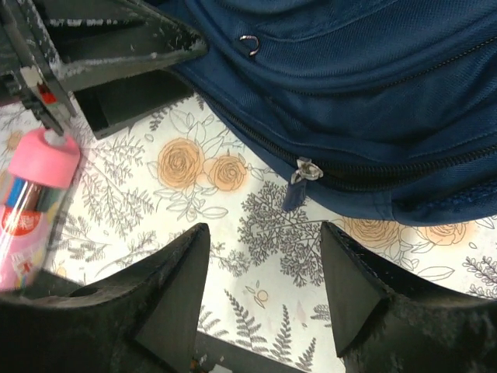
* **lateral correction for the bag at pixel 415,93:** right
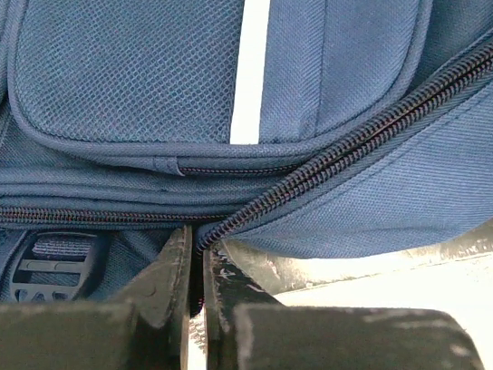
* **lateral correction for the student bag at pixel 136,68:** left
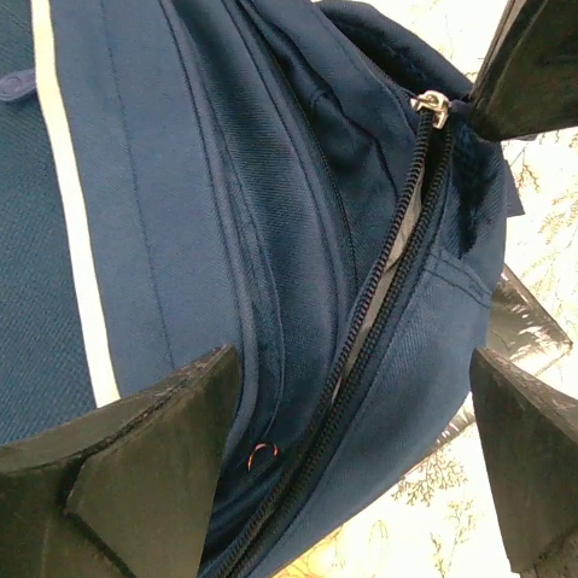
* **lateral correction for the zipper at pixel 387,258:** right
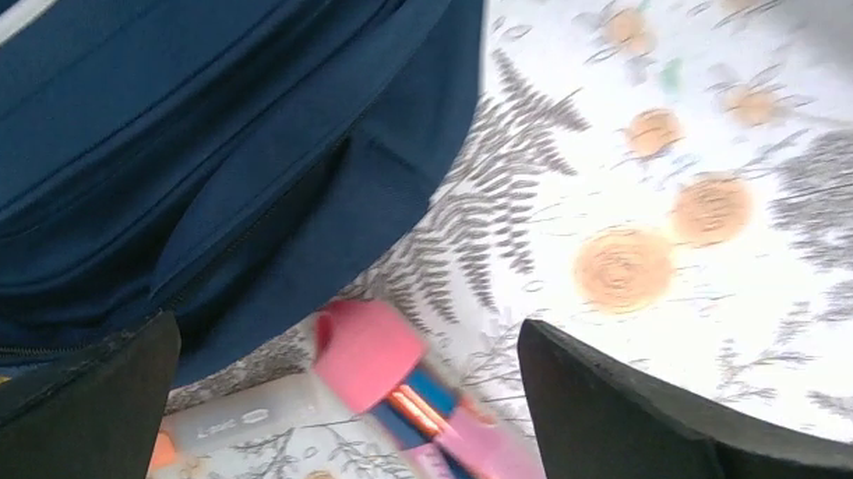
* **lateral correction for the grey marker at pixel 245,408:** left
